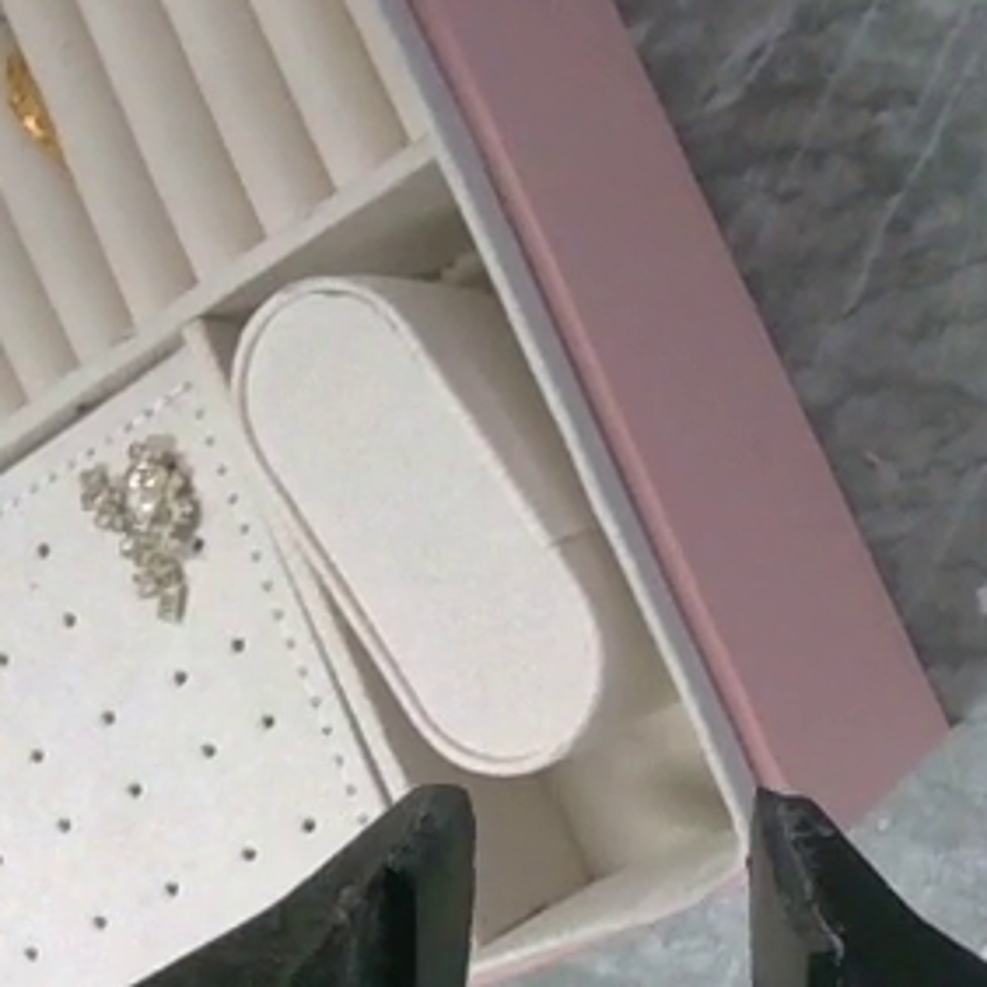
Q: Can u tell how long the oval white cushion located at 386,390 is
Answer in inches.
A: Approx. 2.7 inches.
Q: need width of the oval white cushion located at 386,390
Answer in inches.
A: Approx. 1.5 inches.
Q: Report the depth value at the jewelry box located at 110,453. Answer in inches.
A: Approx. 9.0 inches.
Q: Need depth of the oval white cushion located at 386,390 from the camera. Answer in inches.
A: Approx. 7.7 inches.
